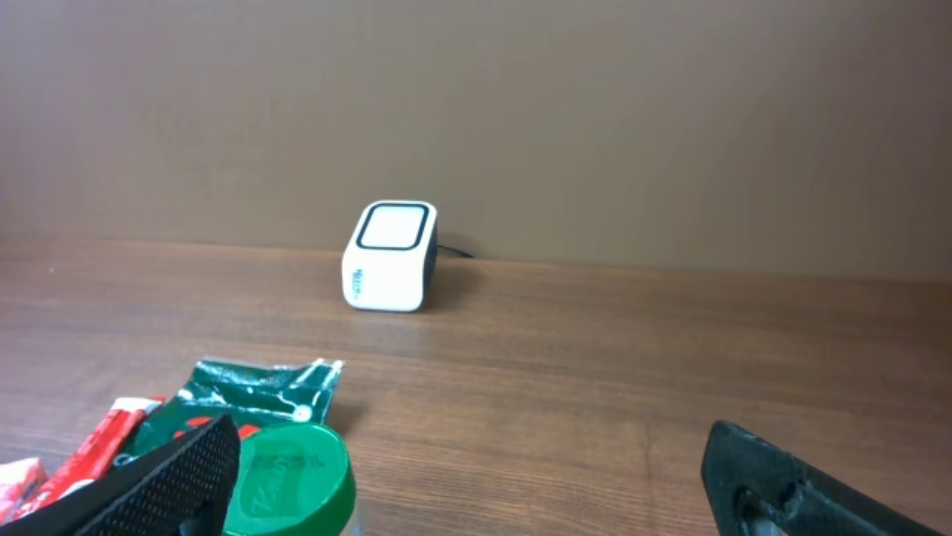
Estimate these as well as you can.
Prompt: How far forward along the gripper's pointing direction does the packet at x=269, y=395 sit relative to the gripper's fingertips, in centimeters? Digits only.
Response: 21.8

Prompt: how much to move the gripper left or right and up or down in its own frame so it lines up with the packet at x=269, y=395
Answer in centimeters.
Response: left 15.4; down 16.9

